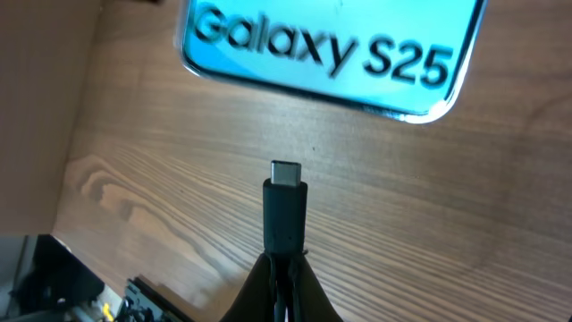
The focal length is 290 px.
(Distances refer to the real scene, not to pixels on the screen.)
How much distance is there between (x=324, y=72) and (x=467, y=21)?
0.032 m

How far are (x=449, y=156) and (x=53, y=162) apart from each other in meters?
0.868

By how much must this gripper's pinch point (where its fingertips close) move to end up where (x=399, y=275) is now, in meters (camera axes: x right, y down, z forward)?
(0.121, 0.084, 0.203)

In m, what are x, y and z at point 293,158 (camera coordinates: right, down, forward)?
(0.014, -0.002, 0.382)

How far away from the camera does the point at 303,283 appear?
0.230 ft

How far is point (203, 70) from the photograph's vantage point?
0.244ft

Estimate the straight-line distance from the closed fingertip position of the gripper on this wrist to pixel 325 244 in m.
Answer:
0.263

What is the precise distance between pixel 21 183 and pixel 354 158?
0.790 m

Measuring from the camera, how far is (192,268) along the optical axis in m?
0.458

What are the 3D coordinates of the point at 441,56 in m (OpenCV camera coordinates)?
(0.035, -0.023, 0.064)

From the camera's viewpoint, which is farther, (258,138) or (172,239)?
(172,239)

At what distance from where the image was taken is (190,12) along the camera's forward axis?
73mm

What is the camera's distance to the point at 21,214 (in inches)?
27.41

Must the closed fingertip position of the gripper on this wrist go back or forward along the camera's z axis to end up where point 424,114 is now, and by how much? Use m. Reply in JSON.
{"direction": "back", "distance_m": 0.025}

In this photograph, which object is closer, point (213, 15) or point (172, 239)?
point (213, 15)

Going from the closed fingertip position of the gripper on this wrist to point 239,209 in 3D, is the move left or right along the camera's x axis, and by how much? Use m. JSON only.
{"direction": "left", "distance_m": 0.064}

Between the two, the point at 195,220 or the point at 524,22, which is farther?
the point at 195,220

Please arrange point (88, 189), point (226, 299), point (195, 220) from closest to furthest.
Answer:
point (226, 299) → point (195, 220) → point (88, 189)

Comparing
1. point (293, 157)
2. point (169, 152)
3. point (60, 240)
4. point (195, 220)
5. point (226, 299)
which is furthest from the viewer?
point (60, 240)

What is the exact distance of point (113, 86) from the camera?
26.04 inches

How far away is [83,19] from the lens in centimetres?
72.8

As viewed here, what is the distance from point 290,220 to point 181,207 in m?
0.441

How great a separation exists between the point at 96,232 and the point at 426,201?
25.84 inches

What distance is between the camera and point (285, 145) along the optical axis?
39.2 cm

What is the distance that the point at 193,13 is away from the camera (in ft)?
0.239

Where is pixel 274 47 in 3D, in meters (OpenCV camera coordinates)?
(-0.002, -0.027, 0.070)

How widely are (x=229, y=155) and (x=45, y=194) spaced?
1.969 feet
